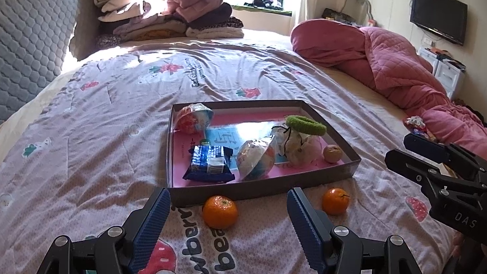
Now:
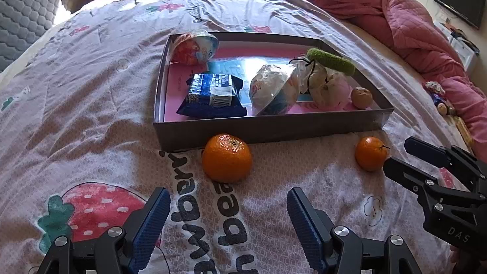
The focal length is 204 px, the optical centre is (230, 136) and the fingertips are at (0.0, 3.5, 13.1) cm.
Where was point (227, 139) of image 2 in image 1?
[219, 199]
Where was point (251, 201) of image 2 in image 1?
[237, 241]
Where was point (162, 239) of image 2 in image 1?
[176, 266]
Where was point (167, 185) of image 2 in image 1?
[178, 230]
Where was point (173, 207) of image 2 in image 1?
[183, 245]
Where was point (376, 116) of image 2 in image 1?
[344, 168]
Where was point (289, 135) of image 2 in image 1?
[268, 192]
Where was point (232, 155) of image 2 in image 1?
[223, 211]
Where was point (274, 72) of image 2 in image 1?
[254, 146]
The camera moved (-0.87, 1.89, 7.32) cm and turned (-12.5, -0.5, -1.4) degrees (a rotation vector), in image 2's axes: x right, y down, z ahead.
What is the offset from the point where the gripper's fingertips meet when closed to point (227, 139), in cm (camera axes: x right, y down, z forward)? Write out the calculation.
In image 1: (219, 199)
Lens distortion: too large to triangulate
Estimated depth ≈ 16.4 cm
Right of the camera = (x - centre x) * depth / focal length = (227 - 230) * 16.4 / 204 = -0.2 cm
Down from the camera = (y - centre y) * depth / focal length = (139 - 136) * 16.4 / 204 = 0.2 cm
Offset = (right, down, depth) - fingertips = (-0.2, 0.2, 16.4) - (0.0, 3.5, 13.1) = (-0.2, -3.3, 3.3) cm
Is that point where the fingertips would close? no
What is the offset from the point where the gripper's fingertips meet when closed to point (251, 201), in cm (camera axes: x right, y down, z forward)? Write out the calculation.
In image 1: (237, 241)
Lens distortion: significant, but it mostly cancels in the depth
Corrected for the turn = (237, 241) rotated by (12.5, 0.5, 1.4) degrees = (236, 190)
Disparity in x = 236 - 251 = -15 px
Pixels from centre = 236 - 230 = 6 px
Depth = (focal length * move right - pixels from centre * move ahead) / disparity = (204 * (-0.87) - 6 * 7.32) / (-15) = (-177.48 - 43.92) / (-15) = -221.4 / (-15) = 14.8 cm
Right of the camera = (x - centre x) * depth / focal length = (251 - 230) * 14.8 / 204 = 1.5 cm
Down from the camera = (y - centre y) * depth / focal length = (201 - 136) * 14.8 / 204 = 4.7 cm
Offset = (right, down, depth) - fingertips = (1.5, 4.7, 14.8) - (0.0, 3.5, 13.1) = (1.5, 1.2, 1.7) cm
Is that point where the fingertips would close? maybe
